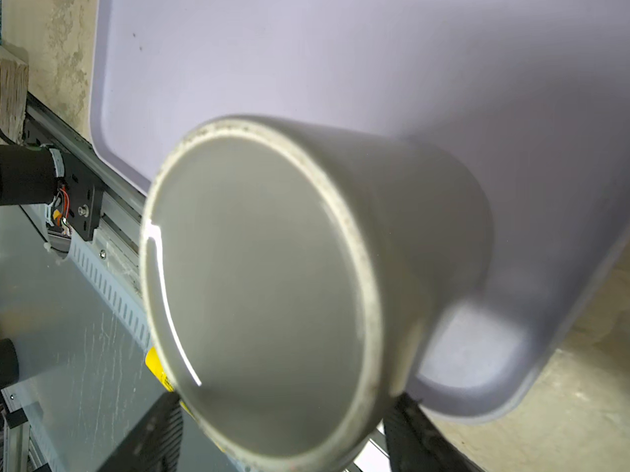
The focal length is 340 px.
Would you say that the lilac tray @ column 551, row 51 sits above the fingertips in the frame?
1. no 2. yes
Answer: 2.
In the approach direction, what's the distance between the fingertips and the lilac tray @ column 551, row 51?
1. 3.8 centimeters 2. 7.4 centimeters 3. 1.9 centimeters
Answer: 2.
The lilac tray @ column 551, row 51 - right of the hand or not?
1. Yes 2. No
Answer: 1.
